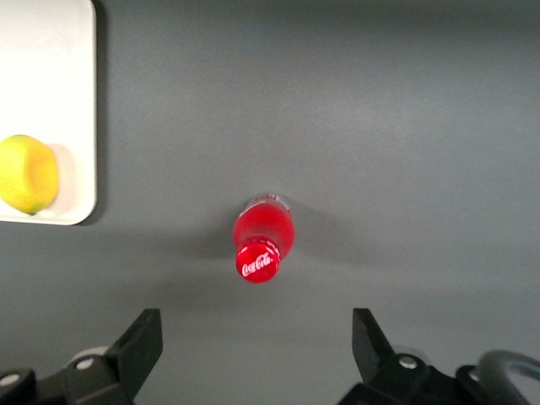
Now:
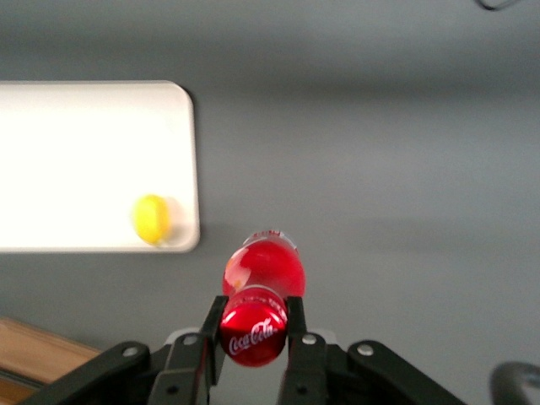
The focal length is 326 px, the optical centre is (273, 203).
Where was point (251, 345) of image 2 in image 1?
moved
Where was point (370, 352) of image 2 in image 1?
on the gripper
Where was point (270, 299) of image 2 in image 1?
moved
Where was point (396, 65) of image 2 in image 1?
out of view
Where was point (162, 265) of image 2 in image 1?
[41, 244]
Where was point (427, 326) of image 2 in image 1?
hidden
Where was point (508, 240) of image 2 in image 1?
out of view
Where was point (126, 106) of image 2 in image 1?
out of view
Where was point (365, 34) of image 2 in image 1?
out of view
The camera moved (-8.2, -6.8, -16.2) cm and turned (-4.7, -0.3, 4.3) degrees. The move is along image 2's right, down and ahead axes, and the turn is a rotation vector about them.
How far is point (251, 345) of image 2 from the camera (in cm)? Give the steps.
Match in image 1: it moved, so can't triangulate
Depth by eye ≈ 12.7 cm
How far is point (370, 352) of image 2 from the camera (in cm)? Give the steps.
Match in image 1: it moves with the camera, so can't triangulate
Depth by eye ≈ 9.9 cm
